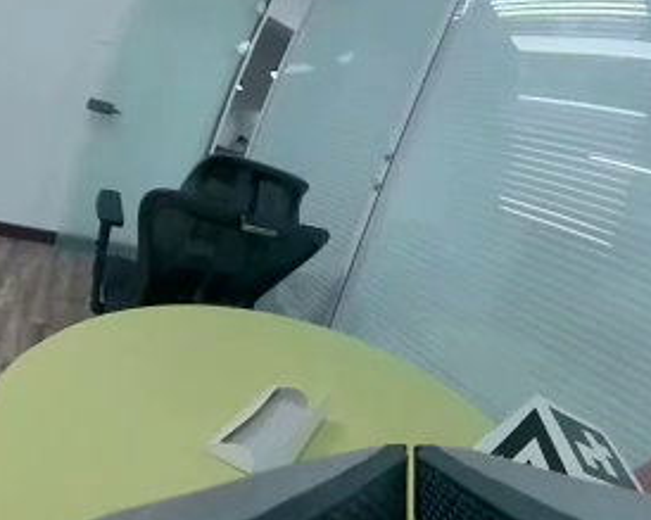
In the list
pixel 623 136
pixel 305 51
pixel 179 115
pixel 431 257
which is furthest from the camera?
pixel 179 115

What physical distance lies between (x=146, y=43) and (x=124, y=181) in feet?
3.049

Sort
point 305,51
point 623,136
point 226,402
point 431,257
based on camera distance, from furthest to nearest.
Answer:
point 305,51 → point 431,257 → point 623,136 → point 226,402

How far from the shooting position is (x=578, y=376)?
54.7cm

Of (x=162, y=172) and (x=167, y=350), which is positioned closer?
(x=167, y=350)

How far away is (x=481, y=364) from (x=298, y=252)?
58.2 cm

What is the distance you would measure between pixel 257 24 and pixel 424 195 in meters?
2.394

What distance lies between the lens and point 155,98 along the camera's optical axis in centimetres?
232.0

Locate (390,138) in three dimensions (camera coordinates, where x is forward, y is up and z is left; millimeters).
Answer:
(1073, 379, -194)

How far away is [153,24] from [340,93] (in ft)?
5.753

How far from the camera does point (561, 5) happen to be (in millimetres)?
673

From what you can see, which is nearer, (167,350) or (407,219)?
(167,350)

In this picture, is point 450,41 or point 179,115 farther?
point 179,115

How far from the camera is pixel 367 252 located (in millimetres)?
1067

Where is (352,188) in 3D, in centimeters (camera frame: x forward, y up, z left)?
(117.3, 23.6, -8.6)

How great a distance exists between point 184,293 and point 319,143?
753 mm

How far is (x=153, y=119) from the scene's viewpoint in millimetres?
2355

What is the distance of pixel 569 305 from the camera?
1.929 feet

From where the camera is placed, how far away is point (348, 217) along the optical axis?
116.7 centimetres

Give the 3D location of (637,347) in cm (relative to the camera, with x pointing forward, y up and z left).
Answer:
(47.0, -15.6, -54.2)

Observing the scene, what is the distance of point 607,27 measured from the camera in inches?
22.70

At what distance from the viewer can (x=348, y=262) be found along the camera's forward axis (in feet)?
3.695

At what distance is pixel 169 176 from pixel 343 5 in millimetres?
1653
